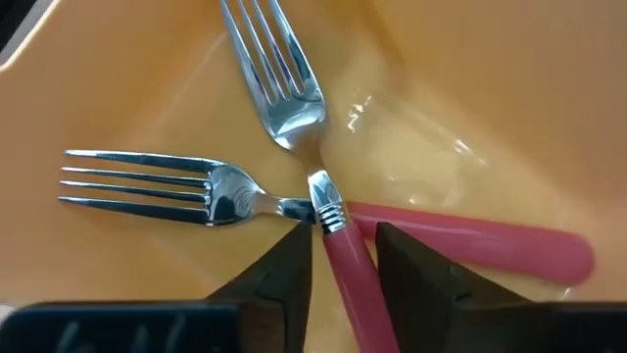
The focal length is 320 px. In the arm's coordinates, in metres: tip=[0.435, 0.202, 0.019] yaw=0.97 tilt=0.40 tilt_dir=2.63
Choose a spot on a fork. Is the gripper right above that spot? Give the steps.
Fork: pixel (290, 106)
Spot straight below the gripper: (345, 234)
Error right in the picture ≈ -0.020 m
Error up in the picture ≈ 0.047 m
Picture right, in the arm's axes = (cos(yaw), sin(yaw)) = (cos(0.97), sin(0.97)) = (0.565, 0.825)
Picture up, in the arm's axes = (-sin(yaw), cos(yaw)) = (-0.825, 0.565)
Move = error right × picture right + error up × picture up = -0.020 × (0.565, 0.825) + 0.047 × (-0.825, 0.565) = (-0.050, 0.010) m
New position = tip + move = (0.435, 0.202) + (-0.050, 0.010) = (0.385, 0.212) m
Length of the move = √((-0.050)² + 0.010²) = 0.051 m
Lined up (within 0.02 m)? 0.051 ≥ 0.02, so no
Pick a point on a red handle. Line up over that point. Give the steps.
Red handle: pixel (550, 254)
Spot straight below the gripper: (345, 234)
Error right in the picture ≈ 0.076 m
Error up in the picture ≈ -0.008 m
Picture right, in the arm's axes = (cos(yaw), sin(yaw)) = (cos(0.97), sin(0.97)) = (0.565, 0.825)
Picture up, in the arm's axes = (-sin(yaw), cos(yaw)) = (-0.825, 0.565)
Move = error right × picture right + error up × picture up = 0.076 × (0.565, 0.825) + (-0.008) × (-0.825, 0.565) = (0.050, 0.058) m
New position = tip + move = (0.435, 0.202) + (0.050, 0.058) = (0.485, 0.260) m
Length of the move = √(0.050² + 0.058²) = 0.077 m
Lined up already (within 0.02 m)? 0.077 ≥ 0.02, so no
